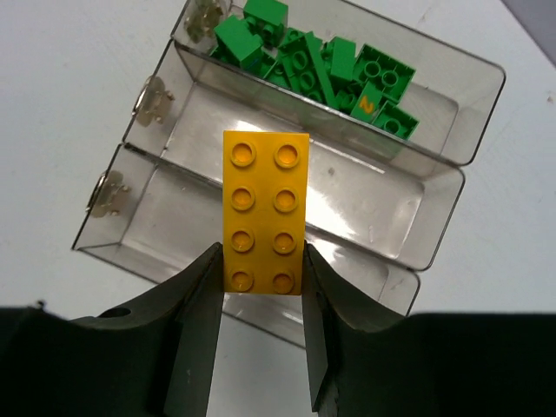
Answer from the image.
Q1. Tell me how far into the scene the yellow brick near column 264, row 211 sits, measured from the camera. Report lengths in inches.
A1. 5.1

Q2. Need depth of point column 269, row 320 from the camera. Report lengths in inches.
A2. 10.3

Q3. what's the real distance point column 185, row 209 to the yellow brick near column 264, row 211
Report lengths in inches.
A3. 7.1

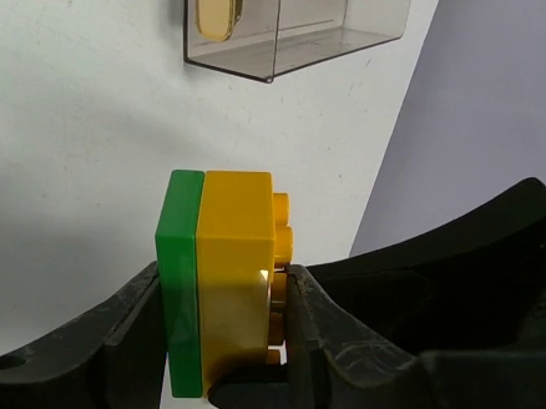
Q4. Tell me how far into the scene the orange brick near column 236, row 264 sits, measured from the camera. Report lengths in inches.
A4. 4.7

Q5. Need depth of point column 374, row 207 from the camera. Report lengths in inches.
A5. 29.9

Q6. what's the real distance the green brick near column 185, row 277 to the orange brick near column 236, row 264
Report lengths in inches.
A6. 0.5

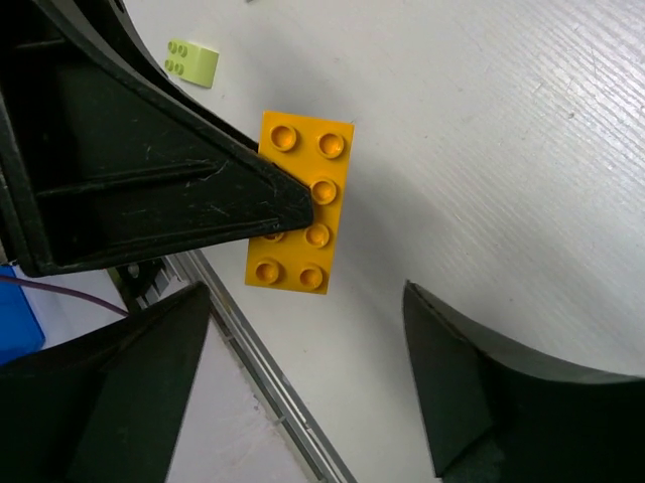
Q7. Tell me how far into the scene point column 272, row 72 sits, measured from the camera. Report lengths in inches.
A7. 12.9

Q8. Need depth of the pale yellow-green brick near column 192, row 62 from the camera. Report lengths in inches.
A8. 14.0

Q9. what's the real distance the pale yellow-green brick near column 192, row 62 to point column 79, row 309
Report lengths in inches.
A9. 15.9

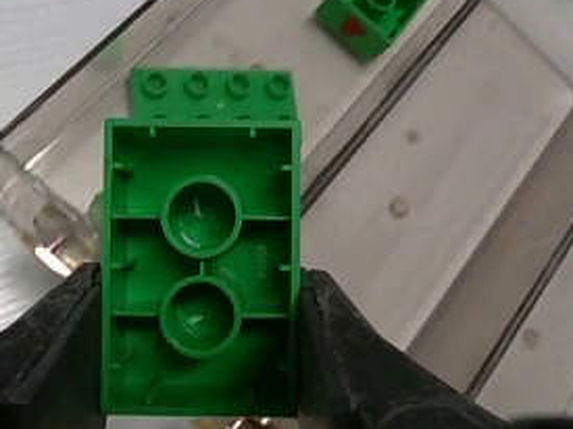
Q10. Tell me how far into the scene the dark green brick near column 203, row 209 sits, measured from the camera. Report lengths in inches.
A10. 5.3

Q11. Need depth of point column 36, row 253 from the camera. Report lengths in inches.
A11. 10.2

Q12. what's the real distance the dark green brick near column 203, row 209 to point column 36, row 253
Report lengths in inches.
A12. 5.6

